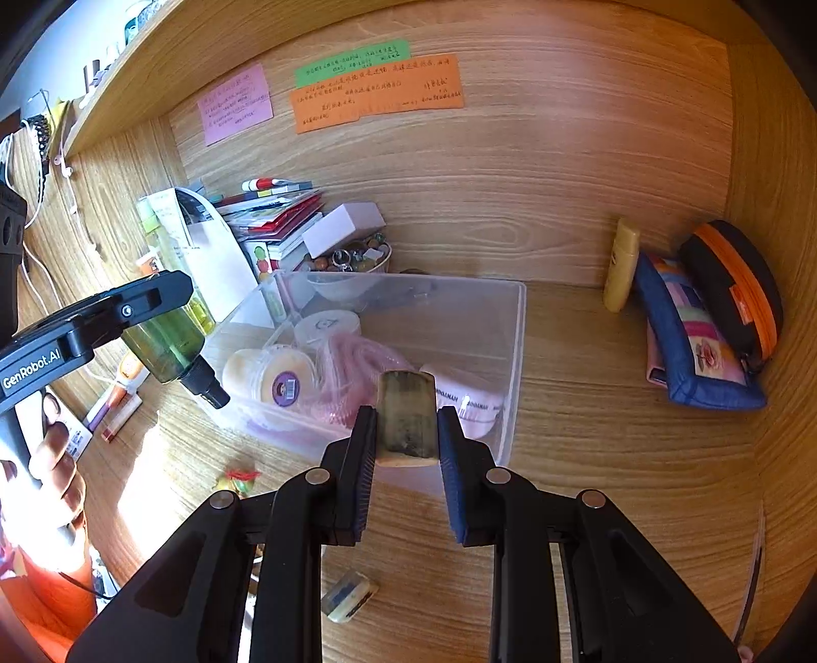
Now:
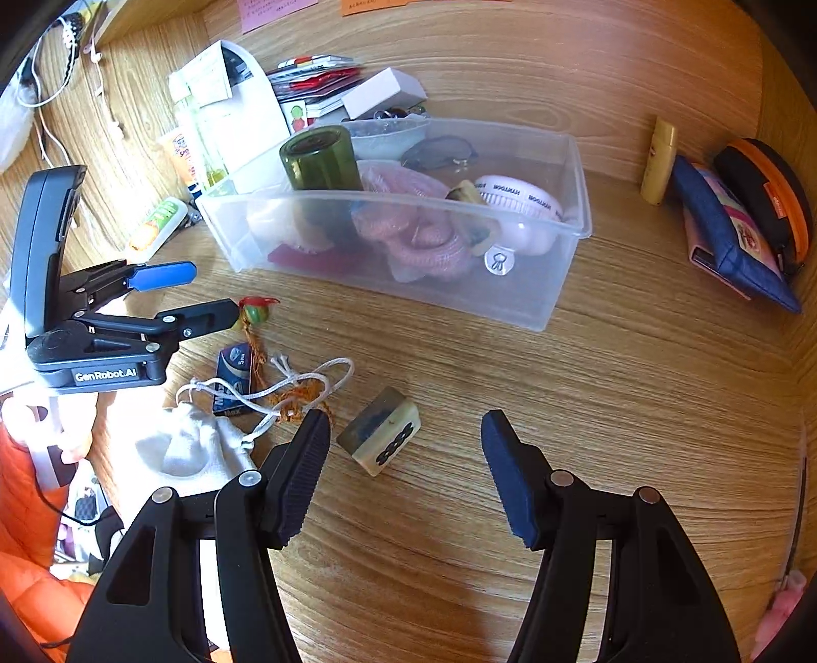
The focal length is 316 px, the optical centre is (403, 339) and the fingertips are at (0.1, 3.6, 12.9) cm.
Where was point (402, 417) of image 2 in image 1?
[361, 592]
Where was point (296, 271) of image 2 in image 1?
[272, 441]
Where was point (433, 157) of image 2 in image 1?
[393, 291]
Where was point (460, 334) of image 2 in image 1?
[411, 510]
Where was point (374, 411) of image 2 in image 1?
[341, 586]
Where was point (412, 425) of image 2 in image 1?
[370, 592]
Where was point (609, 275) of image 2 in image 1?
[555, 427]
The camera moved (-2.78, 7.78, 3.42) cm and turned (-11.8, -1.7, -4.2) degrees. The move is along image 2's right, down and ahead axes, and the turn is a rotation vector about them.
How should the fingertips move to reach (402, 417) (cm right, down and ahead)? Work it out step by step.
Match in image 1: (361, 592)
Lens distortion: too large to triangulate
Depth ~ 12.7 cm
Right of the camera = (x - centre x) * depth / focal length = (402 - 403) * 12.7 / 316 = 0.0 cm
Down from the camera = (y - centre y) * depth / focal length = (417 - 339) * 12.7 / 316 = 3.1 cm
Offset = (right, down, depth) - fingertips = (0.0, 3.1, 12.7) - (0.1, 3.6, 12.9) = (-0.1, -0.5, -0.2) cm
Would the fingertips close on that exact spot? yes
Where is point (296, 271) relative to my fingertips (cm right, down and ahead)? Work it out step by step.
Match in image 1: (272, 441)
Lens distortion: too large to triangulate
Depth ~ 22.1 cm
Right of the camera ~ -7.9 cm
Down from the camera ~ -5.0 cm
Offset = (right, down, depth) - fingertips = (-7.9, -5.0, 22.1) - (0.1, 3.6, 12.9) = (-8.0, -8.6, 9.2) cm
Would the fingertips close on that exact spot? no
